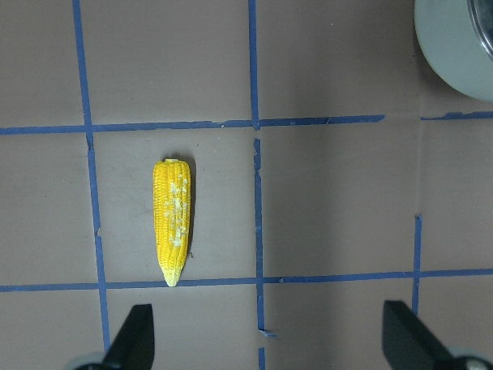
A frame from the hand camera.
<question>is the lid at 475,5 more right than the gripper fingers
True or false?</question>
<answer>True</answer>
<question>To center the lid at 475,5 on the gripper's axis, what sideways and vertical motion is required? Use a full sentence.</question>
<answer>The alignment correction needed for the lid at 475,5 in the tool frame is 230 millimeters to the right and 206 millimeters up.</answer>
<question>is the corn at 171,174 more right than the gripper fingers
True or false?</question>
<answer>False</answer>
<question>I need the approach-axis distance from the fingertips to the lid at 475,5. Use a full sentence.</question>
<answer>In the gripper's forward direction, the gap from the tips to the lid at 475,5 measures 248 millimeters.</answer>
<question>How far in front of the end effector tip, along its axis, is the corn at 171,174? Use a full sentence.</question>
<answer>Depth-wise, along the approach, the corn at 171,174 lies in front of the fingers by 342 millimeters.</answer>
